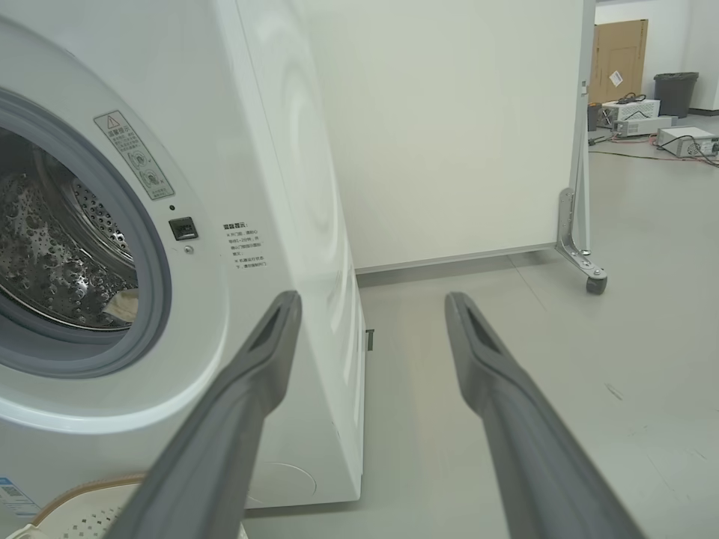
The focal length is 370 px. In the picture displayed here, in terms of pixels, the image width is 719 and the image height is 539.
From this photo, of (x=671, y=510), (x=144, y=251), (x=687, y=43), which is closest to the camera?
(x=144, y=251)

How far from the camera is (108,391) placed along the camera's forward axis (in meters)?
0.42

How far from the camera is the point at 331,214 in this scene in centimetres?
57.8

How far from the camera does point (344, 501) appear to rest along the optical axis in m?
0.49

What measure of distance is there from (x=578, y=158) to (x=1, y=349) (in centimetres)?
110.4

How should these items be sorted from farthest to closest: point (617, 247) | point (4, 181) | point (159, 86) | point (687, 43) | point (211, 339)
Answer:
point (687, 43)
point (617, 247)
point (4, 181)
point (211, 339)
point (159, 86)

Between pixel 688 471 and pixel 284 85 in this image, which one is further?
pixel 688 471

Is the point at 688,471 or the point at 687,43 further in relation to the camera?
the point at 687,43

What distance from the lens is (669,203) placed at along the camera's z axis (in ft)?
3.98

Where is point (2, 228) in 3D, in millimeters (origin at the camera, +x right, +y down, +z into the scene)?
(-526, -60, 515)

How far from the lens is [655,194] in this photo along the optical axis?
1301 mm

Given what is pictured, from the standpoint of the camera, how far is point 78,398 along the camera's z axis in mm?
430

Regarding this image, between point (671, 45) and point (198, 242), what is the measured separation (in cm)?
322.7

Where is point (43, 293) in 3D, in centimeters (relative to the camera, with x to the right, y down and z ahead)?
(-49.4, 3.8, 55.4)

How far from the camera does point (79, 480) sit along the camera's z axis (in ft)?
1.55

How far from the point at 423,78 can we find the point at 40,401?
0.85 m

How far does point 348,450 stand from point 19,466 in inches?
17.32

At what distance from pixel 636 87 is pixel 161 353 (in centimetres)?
303.0

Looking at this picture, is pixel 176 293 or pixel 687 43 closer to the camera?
pixel 176 293

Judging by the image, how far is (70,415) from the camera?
1.447ft

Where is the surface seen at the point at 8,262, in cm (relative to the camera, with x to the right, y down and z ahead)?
(-51.2, -1.0, 51.2)

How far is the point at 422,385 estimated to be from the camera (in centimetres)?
68.8

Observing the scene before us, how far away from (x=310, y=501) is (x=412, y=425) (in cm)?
20.5
